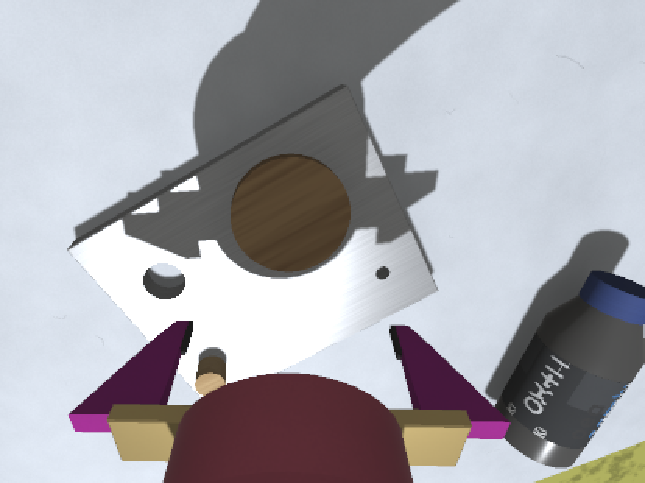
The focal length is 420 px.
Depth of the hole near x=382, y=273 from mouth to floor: 0.8 centimetres
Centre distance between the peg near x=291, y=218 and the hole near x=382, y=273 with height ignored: 5.5 centimetres
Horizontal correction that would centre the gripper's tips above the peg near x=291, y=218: 3.4 centimetres
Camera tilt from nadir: 26 deg
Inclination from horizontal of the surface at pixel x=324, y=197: 0 deg
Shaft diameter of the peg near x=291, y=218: 5.1 centimetres
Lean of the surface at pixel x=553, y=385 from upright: 31 deg
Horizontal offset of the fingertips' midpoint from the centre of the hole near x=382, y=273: 4.8 centimetres
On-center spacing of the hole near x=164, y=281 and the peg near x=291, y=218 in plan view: 6.4 centimetres
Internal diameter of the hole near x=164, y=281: 1.9 centimetres
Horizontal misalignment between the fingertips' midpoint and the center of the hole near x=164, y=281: 5.4 centimetres
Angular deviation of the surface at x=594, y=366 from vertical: 56 deg
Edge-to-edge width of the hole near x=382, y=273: 0.7 centimetres
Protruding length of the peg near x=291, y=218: 0.7 centimetres
